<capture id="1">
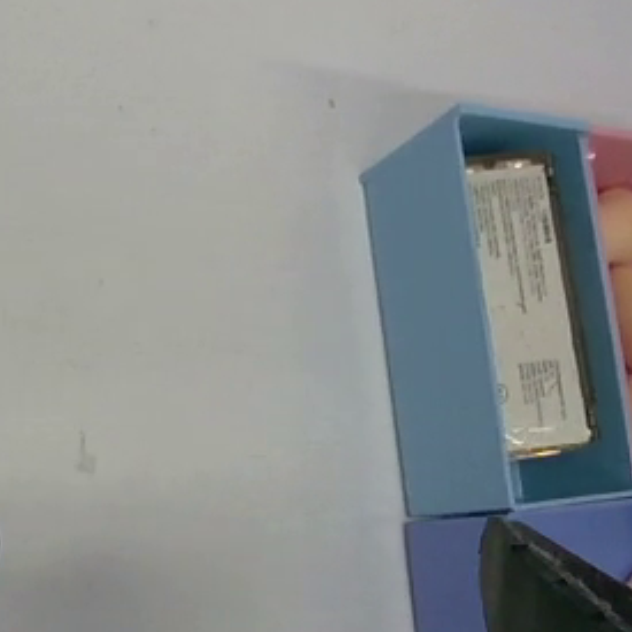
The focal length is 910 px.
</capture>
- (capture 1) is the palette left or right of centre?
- Right
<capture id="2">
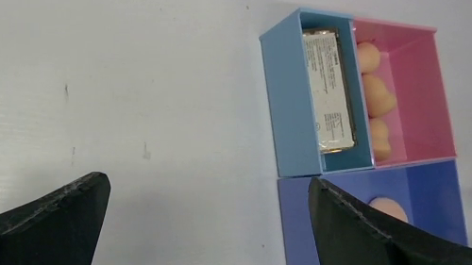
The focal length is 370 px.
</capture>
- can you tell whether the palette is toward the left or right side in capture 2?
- Right
